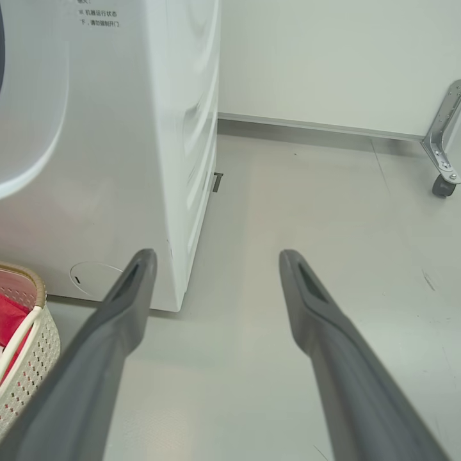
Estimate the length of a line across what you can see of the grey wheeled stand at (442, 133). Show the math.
Actual size ≈ 25.5 cm
Edges: (439, 196), (445, 96)
Size in the image = √((445 - 439)² + (196 - 96)²) = 100 px
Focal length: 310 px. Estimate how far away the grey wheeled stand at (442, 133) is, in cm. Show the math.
Depth = focal length · actual size / size in the image = 310 · 25.5 / 100 = 79.0 cm
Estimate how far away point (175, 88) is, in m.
0.300
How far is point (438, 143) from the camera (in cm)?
83.5
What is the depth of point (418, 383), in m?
0.459
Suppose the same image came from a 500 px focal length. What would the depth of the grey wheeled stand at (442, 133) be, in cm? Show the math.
Depth = focal length · actual size / size in the image = 500 · 25.5 / 100 = 127.5 cm
